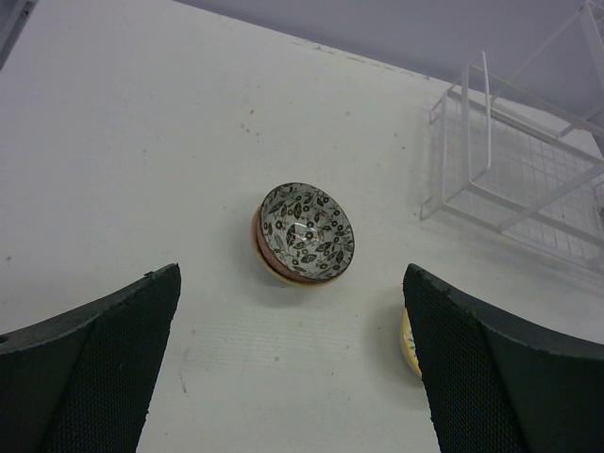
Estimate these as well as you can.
Query: Tell which is farther away: the point at [108, 147] or the point at [557, 79].
Result: The point at [557, 79] is the farther one.
Query: Does the point at [344, 392] lie beyond 20 cm of the camera?
Result: yes
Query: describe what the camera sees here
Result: A patterned bowl sits on a white surface between two dark gripper fingers, with a white wire rack at the upper right and a yellow item partly hidden behind the right finger.
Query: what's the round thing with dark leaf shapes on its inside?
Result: a bowl
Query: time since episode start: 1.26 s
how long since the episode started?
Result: It has been 1.26 s since the episode started.
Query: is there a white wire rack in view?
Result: yes, at the upper right
Query: Depth reading at the leaf-patterned bowl located at [305, 232]? In cm, please.
Result: About 45.3 cm from the camera.
Query: What depth does the camera see the point at [379, 159] at? In cm, please.
Result: 58.5 cm.
